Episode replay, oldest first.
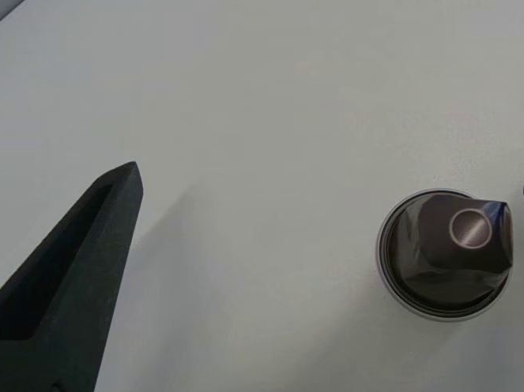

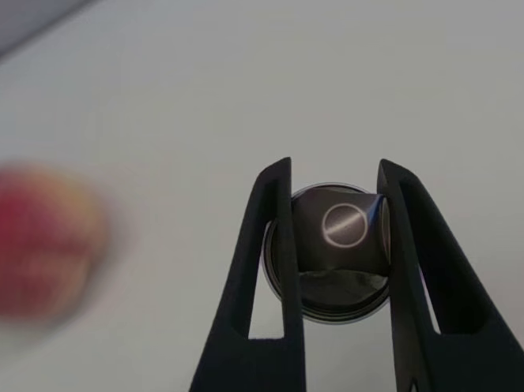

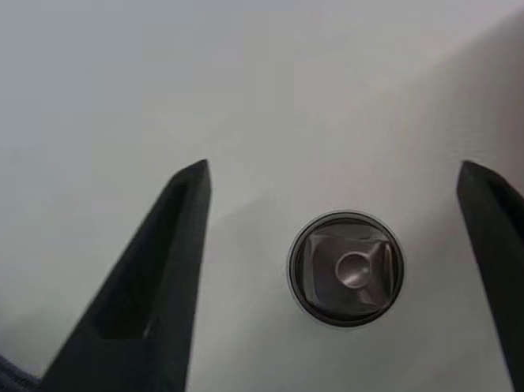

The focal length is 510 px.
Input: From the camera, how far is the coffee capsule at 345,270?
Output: roughly 16.1 centimeters
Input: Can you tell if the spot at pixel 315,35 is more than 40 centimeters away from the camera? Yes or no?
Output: no
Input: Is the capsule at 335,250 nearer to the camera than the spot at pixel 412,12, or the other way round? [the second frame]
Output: the capsule at 335,250
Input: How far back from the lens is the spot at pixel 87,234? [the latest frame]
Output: roughly 17.4 centimeters
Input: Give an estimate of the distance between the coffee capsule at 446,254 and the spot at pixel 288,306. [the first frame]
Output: roughly 5.0 centimeters
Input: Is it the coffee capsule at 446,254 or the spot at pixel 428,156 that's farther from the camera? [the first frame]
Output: the spot at pixel 428,156
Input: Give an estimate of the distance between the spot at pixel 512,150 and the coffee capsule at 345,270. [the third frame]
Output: roughly 6.8 centimeters
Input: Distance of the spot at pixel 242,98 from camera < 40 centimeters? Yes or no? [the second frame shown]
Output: yes
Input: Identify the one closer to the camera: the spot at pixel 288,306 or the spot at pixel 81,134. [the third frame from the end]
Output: the spot at pixel 288,306
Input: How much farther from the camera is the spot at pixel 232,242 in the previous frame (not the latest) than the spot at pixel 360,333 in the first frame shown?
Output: 13.4 centimeters
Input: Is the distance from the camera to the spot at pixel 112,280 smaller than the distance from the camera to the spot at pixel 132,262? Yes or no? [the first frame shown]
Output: yes
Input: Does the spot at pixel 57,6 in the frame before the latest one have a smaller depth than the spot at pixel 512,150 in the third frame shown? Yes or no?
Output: no
